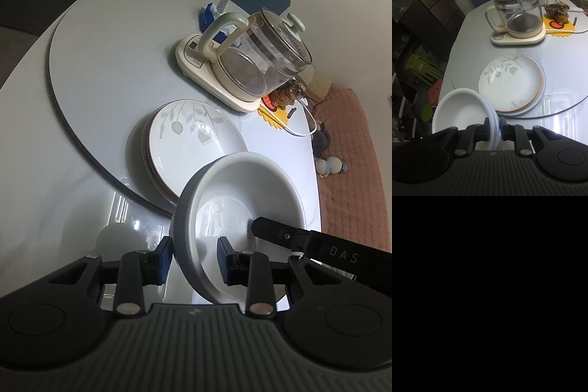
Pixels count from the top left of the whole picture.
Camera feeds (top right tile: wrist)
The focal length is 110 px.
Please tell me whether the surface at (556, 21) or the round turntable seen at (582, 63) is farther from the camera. surface at (556, 21)
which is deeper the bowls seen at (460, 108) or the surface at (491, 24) surface at (491, 24)
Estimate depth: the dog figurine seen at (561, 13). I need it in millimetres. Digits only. 296
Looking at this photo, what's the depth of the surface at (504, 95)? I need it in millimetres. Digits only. 327
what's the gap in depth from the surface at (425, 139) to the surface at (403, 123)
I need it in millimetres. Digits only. 1088
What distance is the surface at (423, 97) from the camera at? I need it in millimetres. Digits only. 1761
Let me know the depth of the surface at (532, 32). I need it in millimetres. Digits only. 327
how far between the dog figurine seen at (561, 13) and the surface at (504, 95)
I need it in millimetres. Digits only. 433
